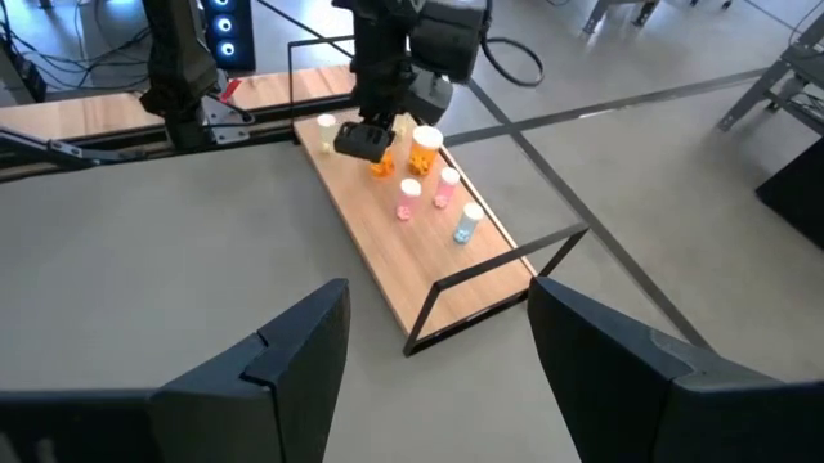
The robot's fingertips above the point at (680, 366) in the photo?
Yes.
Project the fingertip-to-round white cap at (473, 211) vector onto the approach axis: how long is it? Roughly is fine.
Roughly 0.42 m ahead of the tips.
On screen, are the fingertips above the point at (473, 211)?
No.
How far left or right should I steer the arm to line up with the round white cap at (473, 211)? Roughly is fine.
Close to 0.07 m right.
